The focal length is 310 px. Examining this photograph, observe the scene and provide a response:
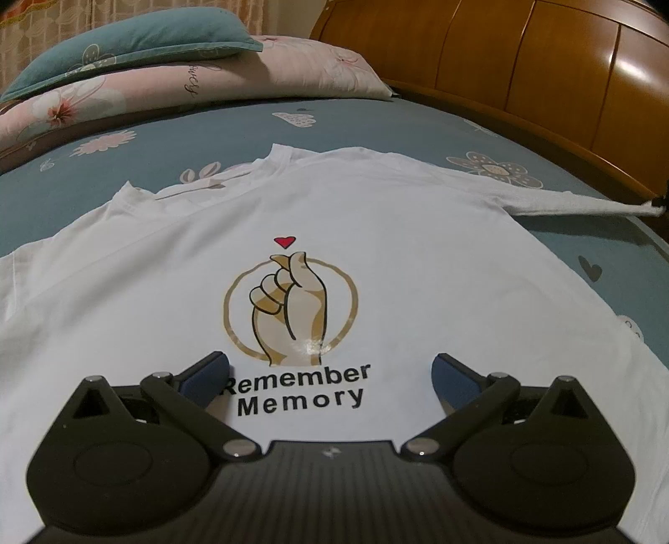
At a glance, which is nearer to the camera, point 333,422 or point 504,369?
point 333,422

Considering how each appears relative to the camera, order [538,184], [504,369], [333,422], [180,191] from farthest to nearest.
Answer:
[538,184] > [180,191] > [504,369] > [333,422]

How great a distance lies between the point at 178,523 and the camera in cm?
3.6

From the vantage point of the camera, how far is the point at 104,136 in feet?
1.567

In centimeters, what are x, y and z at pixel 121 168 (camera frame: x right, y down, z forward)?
(-29.0, -15.9, 33.9)

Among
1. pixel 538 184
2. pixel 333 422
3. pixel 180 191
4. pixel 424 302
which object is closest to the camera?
pixel 333 422

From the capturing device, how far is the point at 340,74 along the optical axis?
0.731m

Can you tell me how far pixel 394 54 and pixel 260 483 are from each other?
1208 millimetres

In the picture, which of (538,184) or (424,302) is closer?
(424,302)

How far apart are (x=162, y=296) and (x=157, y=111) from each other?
25.25 inches

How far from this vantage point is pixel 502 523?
3.5 cm

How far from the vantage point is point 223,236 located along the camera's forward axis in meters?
0.219

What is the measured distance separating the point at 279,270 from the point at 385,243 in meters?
0.080

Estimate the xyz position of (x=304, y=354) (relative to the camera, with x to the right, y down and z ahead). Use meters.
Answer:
(-0.013, 0.035, 0.151)

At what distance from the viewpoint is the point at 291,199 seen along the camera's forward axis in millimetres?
263

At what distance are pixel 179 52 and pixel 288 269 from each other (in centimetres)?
67.6

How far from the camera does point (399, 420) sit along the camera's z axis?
0.414 ft

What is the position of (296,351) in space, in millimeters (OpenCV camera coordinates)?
(-17, 34, 152)

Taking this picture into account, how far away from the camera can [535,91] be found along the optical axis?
1.738 feet

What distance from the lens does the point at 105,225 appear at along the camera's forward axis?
223 mm

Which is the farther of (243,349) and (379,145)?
(379,145)

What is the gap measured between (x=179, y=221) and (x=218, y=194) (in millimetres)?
62

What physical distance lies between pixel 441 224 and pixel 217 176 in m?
0.227
